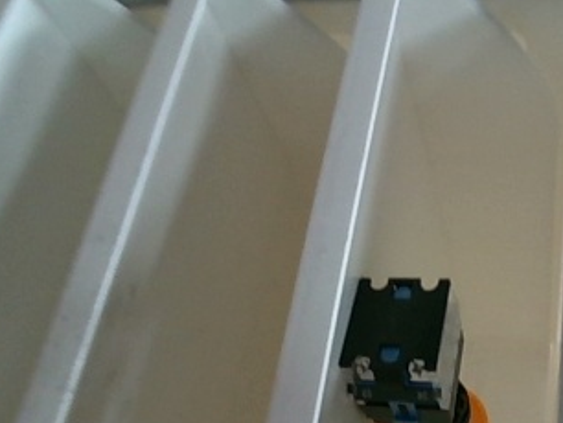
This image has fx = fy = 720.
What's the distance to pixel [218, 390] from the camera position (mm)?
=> 242 mm.
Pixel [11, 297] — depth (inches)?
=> 10.3 in.
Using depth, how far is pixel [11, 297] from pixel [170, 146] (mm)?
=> 83 mm.
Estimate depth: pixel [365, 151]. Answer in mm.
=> 195 mm.
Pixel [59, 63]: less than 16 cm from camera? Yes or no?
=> No.
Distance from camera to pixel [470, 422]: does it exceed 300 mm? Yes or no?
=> No.
